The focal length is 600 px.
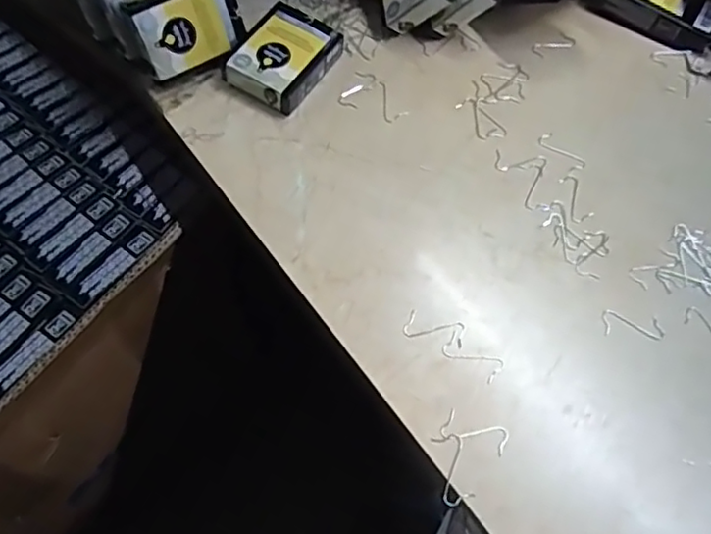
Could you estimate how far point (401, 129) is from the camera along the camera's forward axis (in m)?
0.420

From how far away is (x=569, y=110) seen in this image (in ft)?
1.418

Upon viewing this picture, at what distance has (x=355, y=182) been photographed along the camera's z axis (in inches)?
15.58

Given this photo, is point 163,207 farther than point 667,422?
Yes

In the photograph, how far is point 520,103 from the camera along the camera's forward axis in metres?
0.433

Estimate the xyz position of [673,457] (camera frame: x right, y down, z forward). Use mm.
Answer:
(170, 102, 324)

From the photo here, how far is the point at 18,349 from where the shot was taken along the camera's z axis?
0.393 m

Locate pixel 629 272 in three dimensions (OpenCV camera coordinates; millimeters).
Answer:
(170, 3, 376)

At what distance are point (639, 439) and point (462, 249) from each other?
14.4 centimetres

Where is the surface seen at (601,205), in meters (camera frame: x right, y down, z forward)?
(0.161, -0.040, 0.396)

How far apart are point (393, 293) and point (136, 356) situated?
10.39 inches

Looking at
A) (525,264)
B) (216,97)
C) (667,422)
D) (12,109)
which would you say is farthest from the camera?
(12,109)

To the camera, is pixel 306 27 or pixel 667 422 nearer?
pixel 667 422

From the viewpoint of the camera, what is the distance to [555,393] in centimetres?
33.7

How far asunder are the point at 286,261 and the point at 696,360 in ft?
0.811

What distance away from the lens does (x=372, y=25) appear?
463mm

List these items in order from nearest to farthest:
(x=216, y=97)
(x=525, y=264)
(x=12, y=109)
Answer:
(x=525, y=264) < (x=216, y=97) < (x=12, y=109)

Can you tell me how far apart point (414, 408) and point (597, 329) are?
0.395 feet

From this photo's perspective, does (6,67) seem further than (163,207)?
Yes

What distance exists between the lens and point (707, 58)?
0.452m

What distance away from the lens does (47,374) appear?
39.2 centimetres

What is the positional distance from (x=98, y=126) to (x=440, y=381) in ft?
1.081

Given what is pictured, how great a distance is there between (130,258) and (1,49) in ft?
0.801
